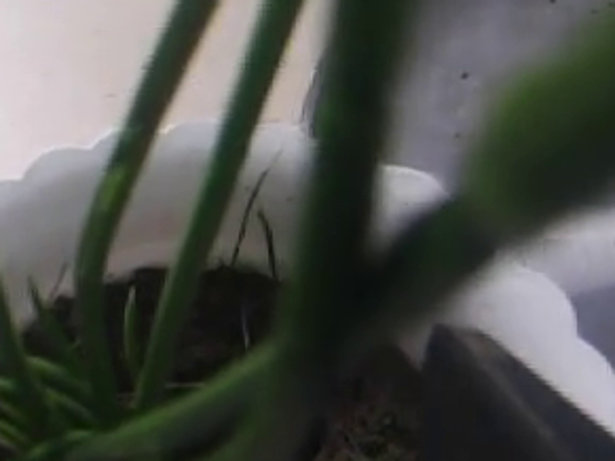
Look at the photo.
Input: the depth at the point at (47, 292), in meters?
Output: 0.185 m.
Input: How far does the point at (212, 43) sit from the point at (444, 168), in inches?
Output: 3.0 in.
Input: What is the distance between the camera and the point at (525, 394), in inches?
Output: 4.2 in.
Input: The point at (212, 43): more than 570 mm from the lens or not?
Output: No.
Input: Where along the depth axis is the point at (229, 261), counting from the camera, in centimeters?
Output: 19.7 cm.
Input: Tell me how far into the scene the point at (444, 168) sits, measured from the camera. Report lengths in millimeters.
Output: 284 mm.
